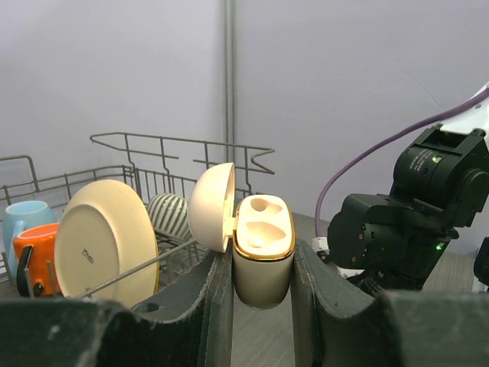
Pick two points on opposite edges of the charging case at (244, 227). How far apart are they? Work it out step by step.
Real size ≈ 5.2 cm
Opposite edges: (204, 173), (288, 286)
Size in the image = √((288 - 204)² + (286 - 173)²) = 141 px
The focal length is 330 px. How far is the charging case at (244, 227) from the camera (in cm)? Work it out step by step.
Depth = focal length · real size / size in the image = 330 · 5.2 / 141 = 12.2 cm
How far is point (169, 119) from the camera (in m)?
0.863
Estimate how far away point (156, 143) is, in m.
0.842
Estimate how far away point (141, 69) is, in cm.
77.0
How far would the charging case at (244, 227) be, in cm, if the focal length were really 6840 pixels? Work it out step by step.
Depth = focal length · real size / size in the image = 6840 · 5.2 / 141 = 252.3 cm
